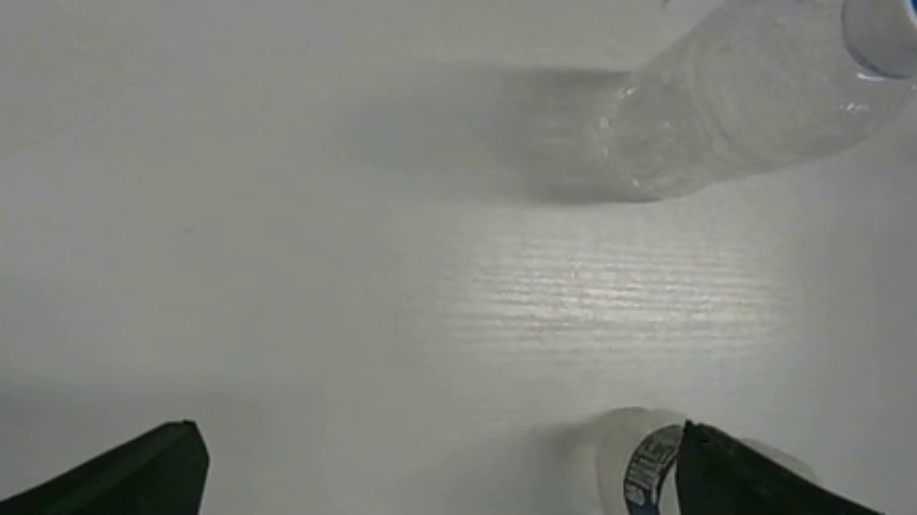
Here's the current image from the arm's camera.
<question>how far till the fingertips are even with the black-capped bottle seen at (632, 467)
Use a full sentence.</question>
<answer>In the gripper's forward direction, the gap from the tips to the black-capped bottle seen at (632, 467) measures 10.9 cm.</answer>
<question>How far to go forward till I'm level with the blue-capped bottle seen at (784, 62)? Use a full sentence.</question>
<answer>In the gripper's forward direction, the gap from the tips to the blue-capped bottle seen at (784, 62) measures 14.0 cm.</answer>
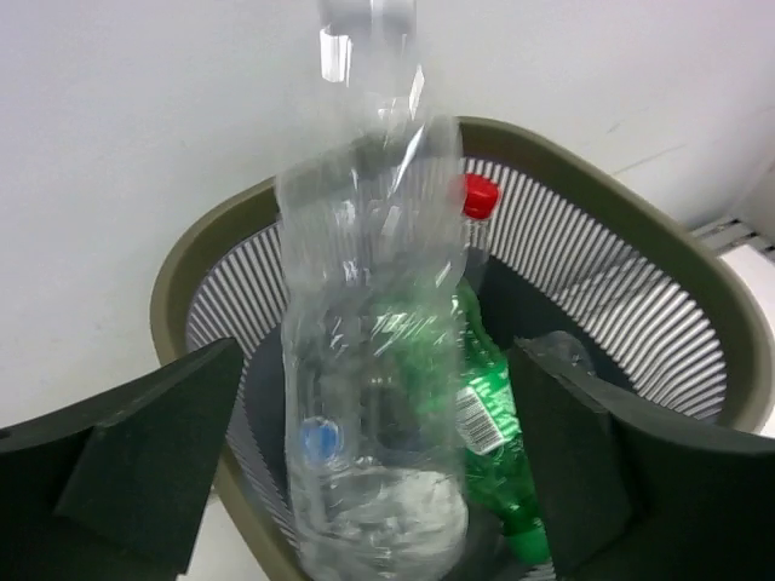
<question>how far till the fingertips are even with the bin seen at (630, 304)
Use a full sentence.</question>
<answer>In the gripper's forward direction, the gap from the tips to the bin seen at (630, 304) measures 9.4 cm.</answer>
